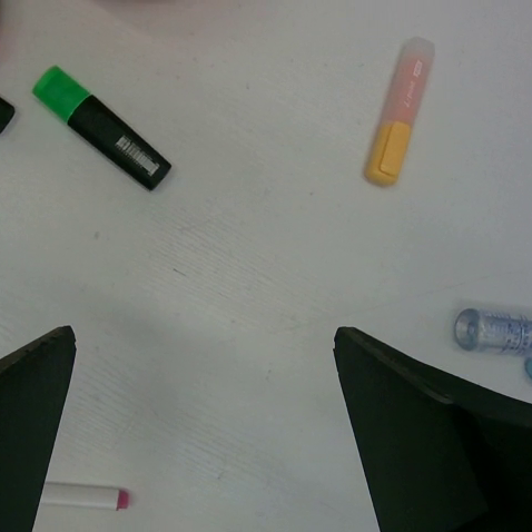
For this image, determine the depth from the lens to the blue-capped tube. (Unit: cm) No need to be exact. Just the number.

31

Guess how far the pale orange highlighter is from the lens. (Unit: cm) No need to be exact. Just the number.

33

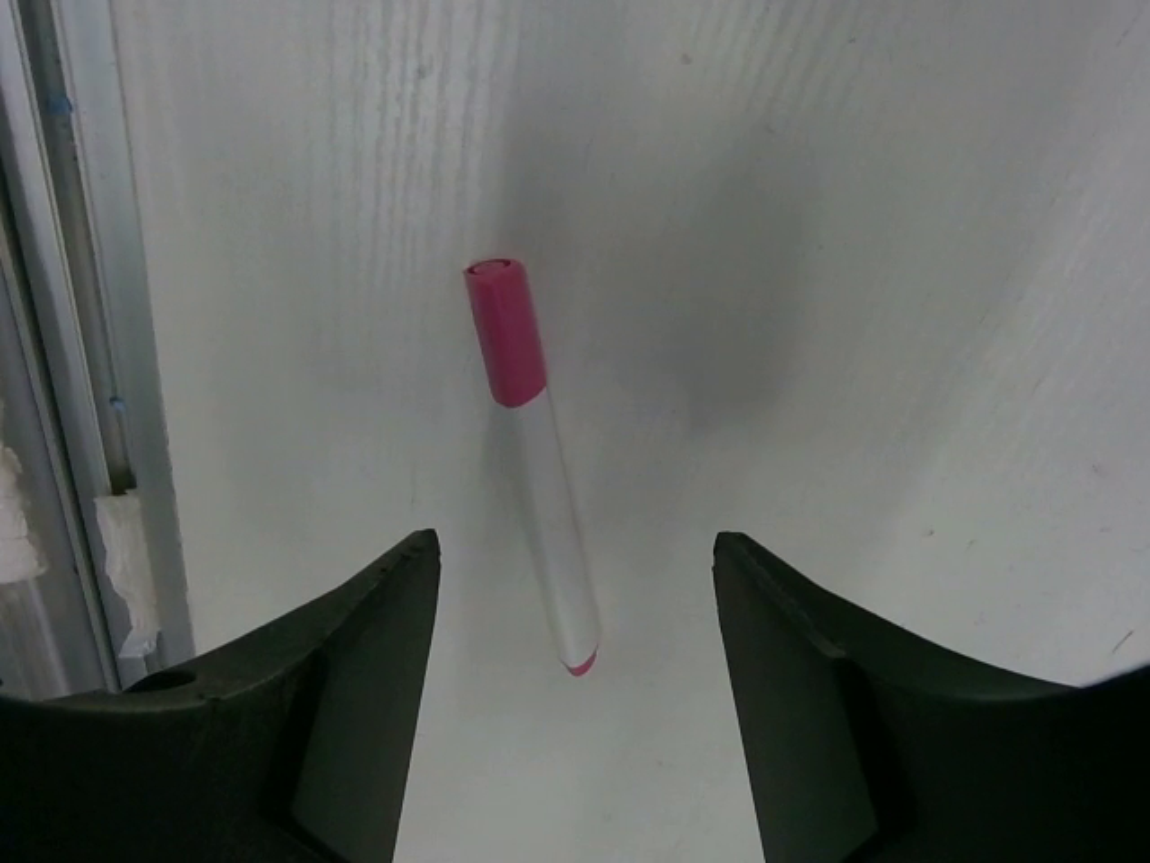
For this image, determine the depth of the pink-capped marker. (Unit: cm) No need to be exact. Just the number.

18

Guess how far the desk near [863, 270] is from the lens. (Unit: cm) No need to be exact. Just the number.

15

